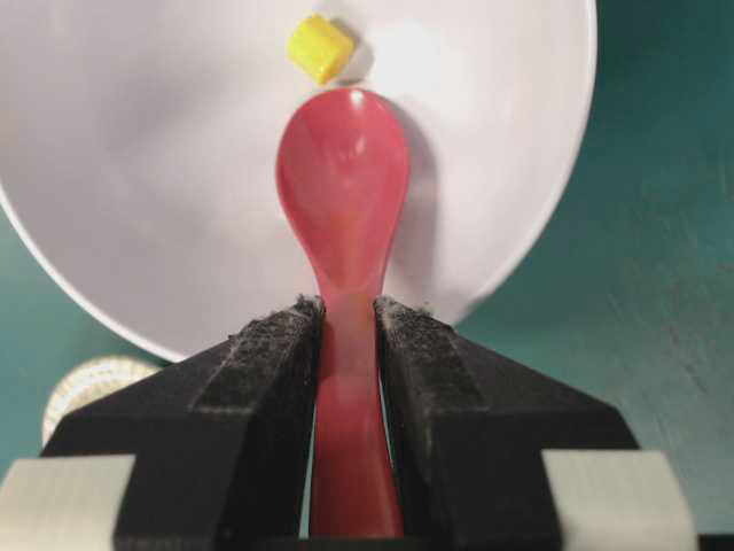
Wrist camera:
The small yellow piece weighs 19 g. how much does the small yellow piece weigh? The small yellow piece weighs 19 g.
Could you check if the surface at (65, 165) is closer to the camera than 10 cm? Answer yes or no. no
Less than 10 cm from the camera: is that where the surface at (414, 40) is? Answer yes or no. no
Compared with the surface at (139, 457), is the surface at (192, 187) farther from the camera? Answer yes or no. yes
What depth would a depth sensor at the camera report for the glossy bowl @ (139, 172)? Measure in cm. 21.9
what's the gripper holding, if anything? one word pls Spoon
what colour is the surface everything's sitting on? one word Teal
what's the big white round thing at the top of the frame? A white bowl
